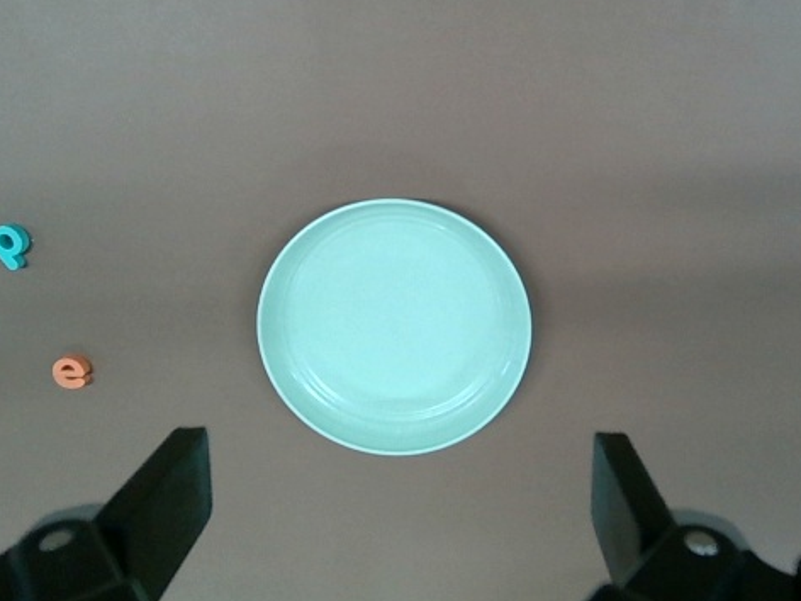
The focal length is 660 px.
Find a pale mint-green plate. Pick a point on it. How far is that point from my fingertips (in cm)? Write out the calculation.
Where the fingertips would meet: at (407, 447), depth ≈ 16.4 cm
Pale mint-green plate: at (396, 308), depth ≈ 49.1 cm
Forward = object depth − fingertip depth = 49.1 − 16.4 = 32.7 cm
Right of the fingertips ≈ -3.0 cm
Down from the fingertips ≈ 1.5 cm
Total distance = √(forward² + right² + down²) = √(32.7² + (-3.0)² + 1.5²) = 32.9 cm
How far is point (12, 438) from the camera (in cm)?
52.7
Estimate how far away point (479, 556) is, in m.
0.54
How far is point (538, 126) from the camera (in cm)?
46.4
